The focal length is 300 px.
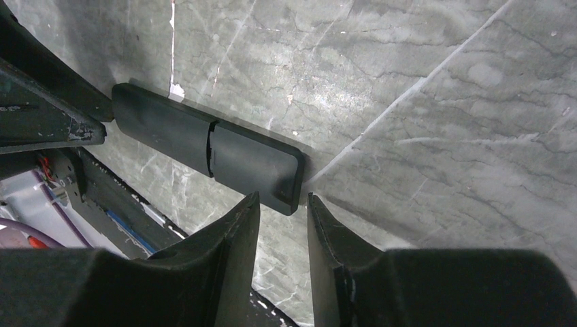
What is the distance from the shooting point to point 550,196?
10.2 centimetres

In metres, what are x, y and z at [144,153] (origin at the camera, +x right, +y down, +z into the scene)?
(-0.123, -0.007, 0.242)

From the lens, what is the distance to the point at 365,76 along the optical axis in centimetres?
12.0

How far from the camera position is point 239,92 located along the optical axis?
0.160 m

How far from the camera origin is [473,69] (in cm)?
10.0

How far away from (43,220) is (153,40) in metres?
0.540

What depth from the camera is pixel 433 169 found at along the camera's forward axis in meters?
0.121

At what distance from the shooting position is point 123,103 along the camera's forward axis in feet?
0.669

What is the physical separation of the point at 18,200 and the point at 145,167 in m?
0.544

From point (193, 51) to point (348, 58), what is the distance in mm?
93

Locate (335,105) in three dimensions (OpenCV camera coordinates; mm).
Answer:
(19, -26, 133)

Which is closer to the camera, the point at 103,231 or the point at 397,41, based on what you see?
the point at 397,41

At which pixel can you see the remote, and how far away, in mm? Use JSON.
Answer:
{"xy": [211, 150], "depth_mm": 173}

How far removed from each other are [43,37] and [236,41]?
226 millimetres

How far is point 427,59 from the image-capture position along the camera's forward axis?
0.106 m

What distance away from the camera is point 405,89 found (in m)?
0.114

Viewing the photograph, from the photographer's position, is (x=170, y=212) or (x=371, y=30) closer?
(x=371, y=30)

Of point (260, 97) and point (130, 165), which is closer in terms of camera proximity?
point (260, 97)
